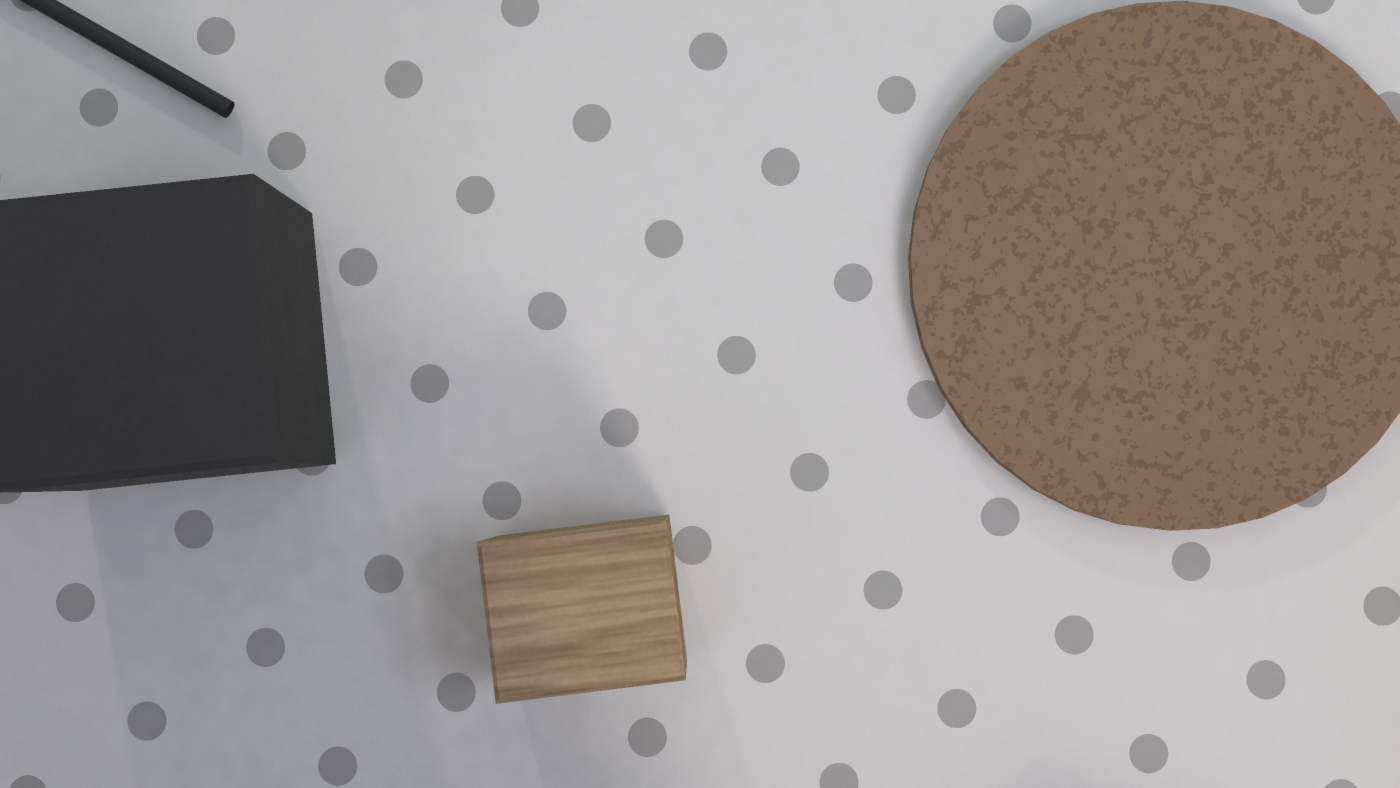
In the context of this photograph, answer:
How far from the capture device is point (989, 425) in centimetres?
29.5

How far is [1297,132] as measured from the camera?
297 millimetres

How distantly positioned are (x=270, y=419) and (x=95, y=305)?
0.098 ft

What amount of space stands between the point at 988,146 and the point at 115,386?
5.57 inches

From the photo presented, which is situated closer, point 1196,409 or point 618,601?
point 618,601

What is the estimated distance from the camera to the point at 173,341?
25.8cm

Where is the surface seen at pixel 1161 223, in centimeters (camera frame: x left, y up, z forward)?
(-7.5, 2.8, 29.6)

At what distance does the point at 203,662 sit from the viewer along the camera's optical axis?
0.975 ft

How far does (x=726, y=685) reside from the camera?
0.974 ft

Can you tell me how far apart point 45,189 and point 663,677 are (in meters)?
0.132

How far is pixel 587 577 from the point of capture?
0.268m

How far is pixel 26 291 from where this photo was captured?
25.8 cm

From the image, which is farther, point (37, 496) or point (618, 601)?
point (37, 496)

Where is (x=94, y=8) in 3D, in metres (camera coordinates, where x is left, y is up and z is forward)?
(0.101, 0.064, 0.302)

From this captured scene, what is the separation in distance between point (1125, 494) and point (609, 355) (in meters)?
0.087

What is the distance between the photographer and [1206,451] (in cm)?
29.5
